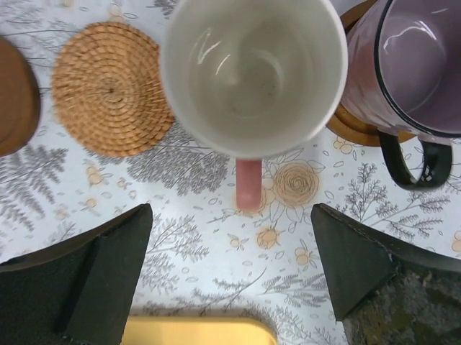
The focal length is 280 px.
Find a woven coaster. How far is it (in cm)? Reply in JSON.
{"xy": [111, 104], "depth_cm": 23.1}
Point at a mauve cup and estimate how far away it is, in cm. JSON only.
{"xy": [404, 82], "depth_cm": 20.8}
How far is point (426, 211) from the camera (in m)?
0.243
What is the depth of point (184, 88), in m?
0.139
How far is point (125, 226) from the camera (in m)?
0.113
